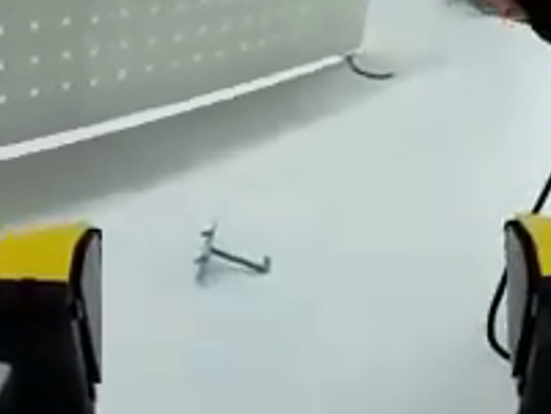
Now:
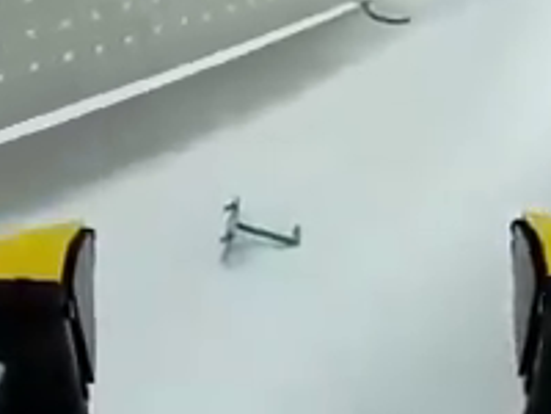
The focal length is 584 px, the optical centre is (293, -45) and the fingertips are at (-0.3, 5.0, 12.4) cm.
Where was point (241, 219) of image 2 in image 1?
[216, 245]
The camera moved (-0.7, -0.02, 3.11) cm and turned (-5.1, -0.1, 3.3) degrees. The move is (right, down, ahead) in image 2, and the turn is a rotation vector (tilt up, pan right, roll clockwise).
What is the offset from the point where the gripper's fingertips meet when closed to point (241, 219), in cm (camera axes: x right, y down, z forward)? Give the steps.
Same point in image 1: (216, 245)
Lens distortion: too large to triangulate
Estimated depth ≈ 31.6 cm
Right of the camera ≈ -3.0 cm
Down from the camera ≈ 15.4 cm
From the fingertips = (right, down, depth) - fingertips = (-3.0, 15.4, 31.6) - (-0.3, 5.0, 12.4) = (-2.7, 10.4, 19.2) cm
Between the fingers? no
